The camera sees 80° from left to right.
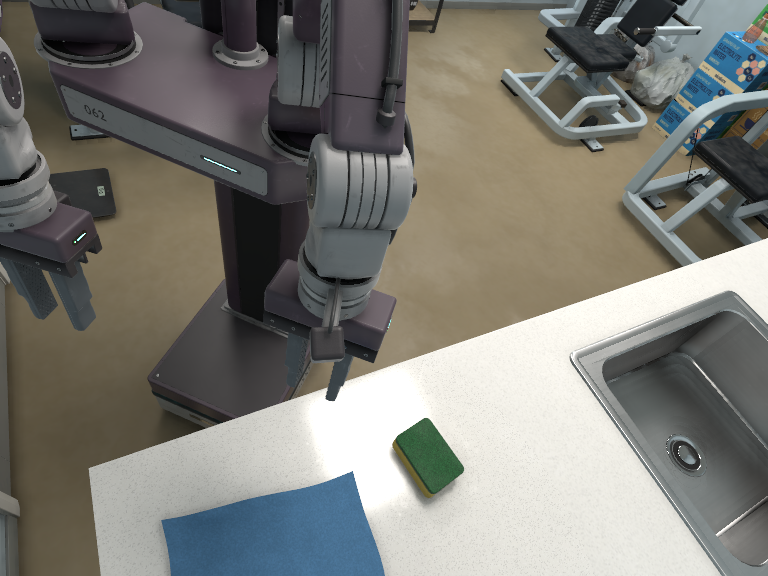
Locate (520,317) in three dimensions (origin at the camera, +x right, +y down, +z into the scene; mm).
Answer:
(624, 135, 2089)

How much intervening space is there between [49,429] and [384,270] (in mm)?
1344

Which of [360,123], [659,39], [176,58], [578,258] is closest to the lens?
[360,123]

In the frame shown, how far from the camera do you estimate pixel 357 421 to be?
2.323ft

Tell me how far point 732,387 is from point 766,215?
2.545 metres

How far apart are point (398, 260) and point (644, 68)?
305.7 cm

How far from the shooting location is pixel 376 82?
0.962 ft

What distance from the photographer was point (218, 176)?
2.250 ft

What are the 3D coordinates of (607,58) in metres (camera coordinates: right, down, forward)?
(1.405, -1.442, 2.873)

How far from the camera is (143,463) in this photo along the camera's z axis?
24.18 inches

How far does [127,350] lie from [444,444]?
138.0cm

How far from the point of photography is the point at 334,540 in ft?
1.984

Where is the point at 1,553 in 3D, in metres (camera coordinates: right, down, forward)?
(-0.979, 0.680, 1.170)

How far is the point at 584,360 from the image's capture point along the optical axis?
0.865 m

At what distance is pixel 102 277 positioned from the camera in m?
1.777

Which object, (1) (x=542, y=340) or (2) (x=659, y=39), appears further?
(2) (x=659, y=39)

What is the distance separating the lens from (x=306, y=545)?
595 millimetres

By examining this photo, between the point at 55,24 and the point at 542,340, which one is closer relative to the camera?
the point at 55,24

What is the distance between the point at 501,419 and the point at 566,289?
1.665 meters

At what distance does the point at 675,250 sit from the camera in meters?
2.466

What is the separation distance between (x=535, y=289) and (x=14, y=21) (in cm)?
325.5

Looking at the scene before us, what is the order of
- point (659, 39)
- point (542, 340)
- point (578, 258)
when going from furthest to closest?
point (659, 39)
point (578, 258)
point (542, 340)

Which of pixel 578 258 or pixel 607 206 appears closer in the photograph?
pixel 578 258
